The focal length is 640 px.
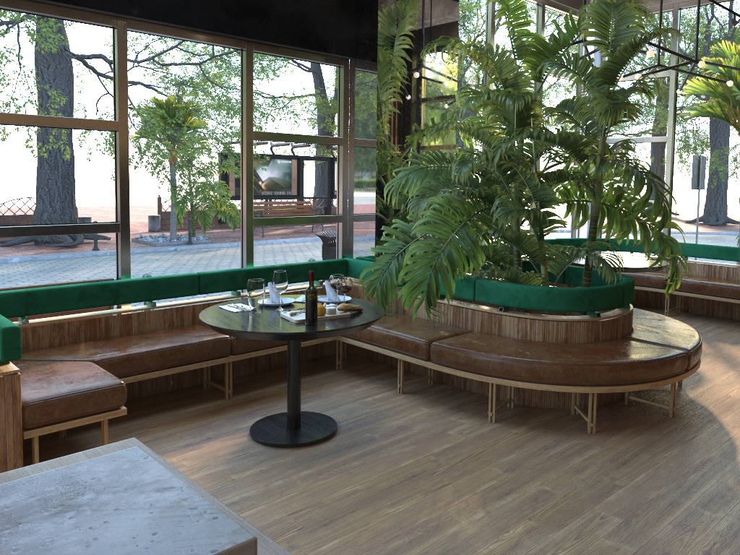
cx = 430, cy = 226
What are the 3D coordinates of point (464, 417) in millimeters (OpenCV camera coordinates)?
(221, 1266, 4251)

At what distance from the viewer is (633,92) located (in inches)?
185

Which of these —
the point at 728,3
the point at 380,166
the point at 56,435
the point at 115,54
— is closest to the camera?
the point at 56,435

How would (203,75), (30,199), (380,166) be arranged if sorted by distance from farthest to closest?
(380,166), (203,75), (30,199)

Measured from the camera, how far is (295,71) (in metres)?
5.45

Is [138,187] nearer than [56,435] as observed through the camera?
No

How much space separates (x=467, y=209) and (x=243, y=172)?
5.94 feet

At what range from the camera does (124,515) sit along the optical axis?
0.70 metres

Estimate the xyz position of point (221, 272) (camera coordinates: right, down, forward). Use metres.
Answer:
(-1.59, 0.35, 4.86)

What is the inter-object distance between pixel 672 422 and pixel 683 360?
0.42 metres

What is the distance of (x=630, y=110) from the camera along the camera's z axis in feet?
13.8

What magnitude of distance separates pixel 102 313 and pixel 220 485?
1.70 m

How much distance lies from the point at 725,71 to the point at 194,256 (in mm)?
6279

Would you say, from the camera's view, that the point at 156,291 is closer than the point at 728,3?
Yes

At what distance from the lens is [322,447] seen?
12.3 feet

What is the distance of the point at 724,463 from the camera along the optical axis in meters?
3.62

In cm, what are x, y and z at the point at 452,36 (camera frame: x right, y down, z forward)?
(20, -182, 617)

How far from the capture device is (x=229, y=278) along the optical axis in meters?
4.91

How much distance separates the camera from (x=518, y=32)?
5289mm

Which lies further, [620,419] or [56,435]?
[620,419]

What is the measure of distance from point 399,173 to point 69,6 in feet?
8.63

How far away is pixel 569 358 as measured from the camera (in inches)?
158

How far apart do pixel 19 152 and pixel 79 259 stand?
0.77 meters
